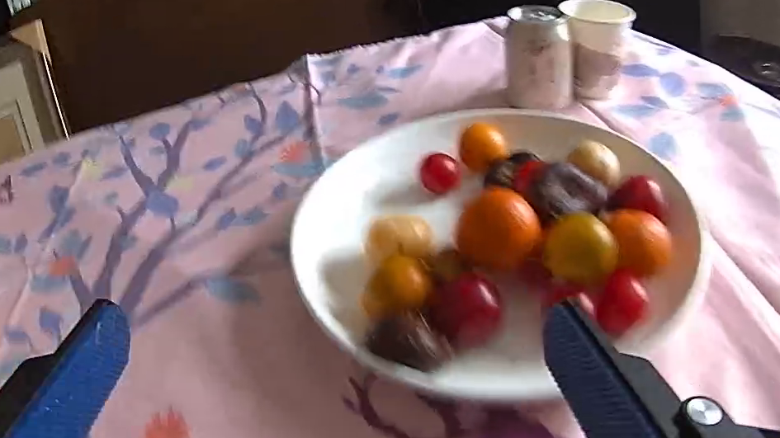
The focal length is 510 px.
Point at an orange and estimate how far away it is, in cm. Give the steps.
Pixel: (500, 233)
Edges: (468, 260), (526, 202)
Size in the image = √((526 − 468)² + (260 − 202)²) = 82 px
True size ≈ 4.4 cm
Distance from the camera = focal length × true size ÷ size in the image = 510 × 4.4 ÷ 82 = 27.4 cm
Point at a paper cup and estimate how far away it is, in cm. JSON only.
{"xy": [597, 24], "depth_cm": 40.2}
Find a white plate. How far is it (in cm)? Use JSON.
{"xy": [376, 181], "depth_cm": 37.2}
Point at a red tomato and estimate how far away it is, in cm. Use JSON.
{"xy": [441, 173], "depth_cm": 36.0}
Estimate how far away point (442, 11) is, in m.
1.128
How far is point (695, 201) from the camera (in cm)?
25.8
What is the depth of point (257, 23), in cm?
112.2
